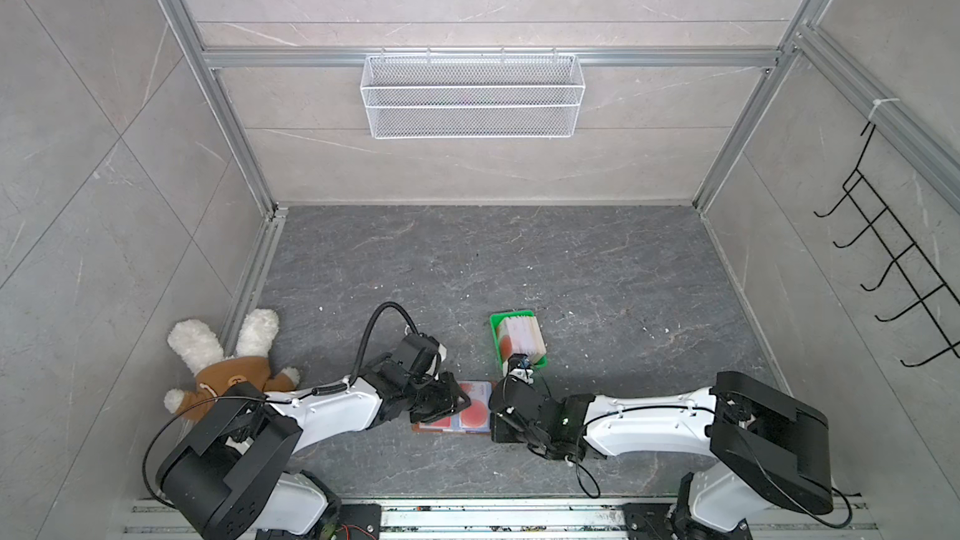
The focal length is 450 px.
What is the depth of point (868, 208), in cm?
77.3
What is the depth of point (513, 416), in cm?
66.7
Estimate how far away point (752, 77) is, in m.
0.99
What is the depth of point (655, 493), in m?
0.79
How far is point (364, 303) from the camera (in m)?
1.04
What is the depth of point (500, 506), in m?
0.78
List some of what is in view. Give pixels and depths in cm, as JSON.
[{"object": "white wire mesh basket", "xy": [398, 105], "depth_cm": 95.6}, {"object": "aluminium front rail", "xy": [409, 529], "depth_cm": 76.3}]
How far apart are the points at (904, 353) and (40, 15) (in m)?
1.34
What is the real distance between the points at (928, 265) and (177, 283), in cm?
123.1
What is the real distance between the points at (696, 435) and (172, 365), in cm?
86.9
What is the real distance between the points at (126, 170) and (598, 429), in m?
0.83
